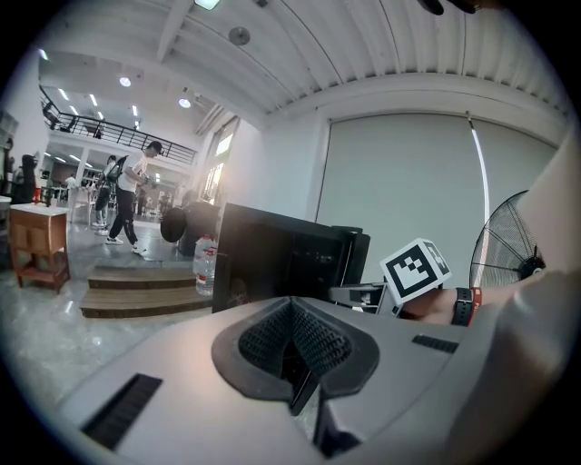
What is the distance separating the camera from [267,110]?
2074 mm

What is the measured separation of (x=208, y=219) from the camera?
2250 millimetres

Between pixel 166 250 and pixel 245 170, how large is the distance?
2157 millimetres

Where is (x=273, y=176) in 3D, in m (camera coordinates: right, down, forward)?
(-0.259, -0.830, 1.981)

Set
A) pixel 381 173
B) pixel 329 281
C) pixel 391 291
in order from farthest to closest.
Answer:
pixel 381 173
pixel 329 281
pixel 391 291

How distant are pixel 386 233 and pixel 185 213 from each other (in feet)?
9.28

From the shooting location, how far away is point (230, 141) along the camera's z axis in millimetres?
4227

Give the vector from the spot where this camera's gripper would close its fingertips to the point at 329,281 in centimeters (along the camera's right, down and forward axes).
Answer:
(12.4, 11.8, 34.0)

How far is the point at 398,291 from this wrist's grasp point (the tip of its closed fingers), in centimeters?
12.4

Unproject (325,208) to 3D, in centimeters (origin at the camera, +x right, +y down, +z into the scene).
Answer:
(43.7, -29.3, 169.4)

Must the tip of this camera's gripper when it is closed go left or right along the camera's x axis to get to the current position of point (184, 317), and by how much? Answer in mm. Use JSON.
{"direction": "left", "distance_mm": 1171}

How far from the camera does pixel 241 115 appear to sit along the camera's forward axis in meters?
1.91

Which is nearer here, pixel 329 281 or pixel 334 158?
pixel 329 281

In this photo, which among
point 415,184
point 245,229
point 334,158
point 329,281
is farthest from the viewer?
point 334,158

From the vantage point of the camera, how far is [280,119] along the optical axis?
2046 mm

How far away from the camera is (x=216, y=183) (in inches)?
165.63

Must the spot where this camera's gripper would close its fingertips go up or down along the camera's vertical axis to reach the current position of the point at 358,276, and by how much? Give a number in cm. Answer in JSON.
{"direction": "down", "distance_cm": 9.1}

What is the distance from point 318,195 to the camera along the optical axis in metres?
1.72

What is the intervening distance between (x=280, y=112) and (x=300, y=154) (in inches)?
44.36

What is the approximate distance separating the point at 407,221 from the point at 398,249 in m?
0.30

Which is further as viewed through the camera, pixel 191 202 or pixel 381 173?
pixel 191 202

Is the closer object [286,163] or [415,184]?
[415,184]

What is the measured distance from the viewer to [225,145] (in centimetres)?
444.0

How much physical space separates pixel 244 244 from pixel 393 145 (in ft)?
6.23

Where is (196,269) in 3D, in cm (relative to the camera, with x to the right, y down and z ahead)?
(-127.5, 51.2, 161.1)

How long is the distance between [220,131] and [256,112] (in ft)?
16.79

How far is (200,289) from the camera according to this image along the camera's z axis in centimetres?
146.5
